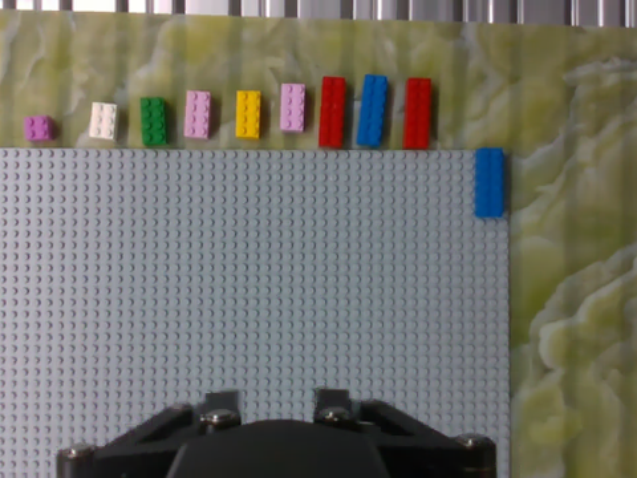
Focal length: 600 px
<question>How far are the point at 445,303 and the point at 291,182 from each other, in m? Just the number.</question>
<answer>0.137</answer>
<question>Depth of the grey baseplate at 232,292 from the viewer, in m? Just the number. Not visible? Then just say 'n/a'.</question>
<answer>0.416</answer>
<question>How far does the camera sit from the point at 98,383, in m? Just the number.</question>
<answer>0.412</answer>
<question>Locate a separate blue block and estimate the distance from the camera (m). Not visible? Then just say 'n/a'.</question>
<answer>489,182, 0.420 m</answer>
